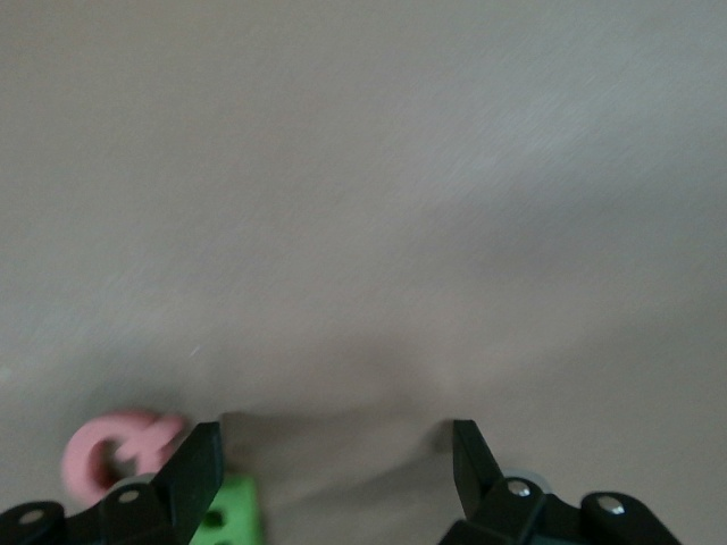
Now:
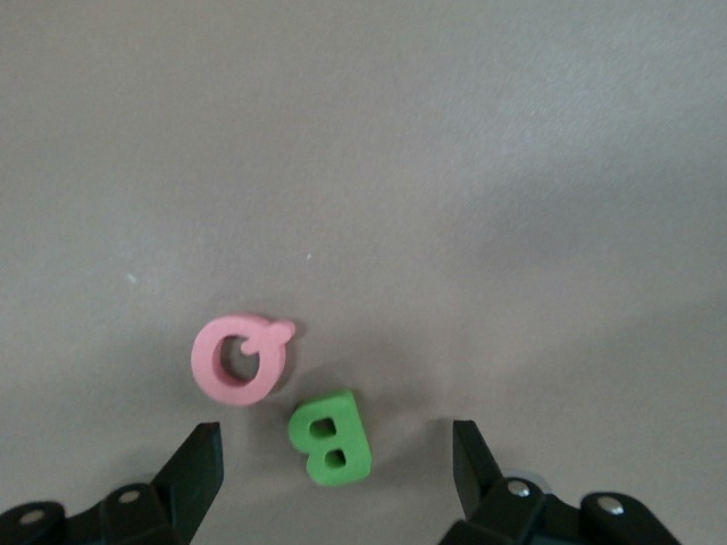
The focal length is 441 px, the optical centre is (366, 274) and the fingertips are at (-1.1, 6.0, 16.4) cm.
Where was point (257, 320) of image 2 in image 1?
[137, 421]
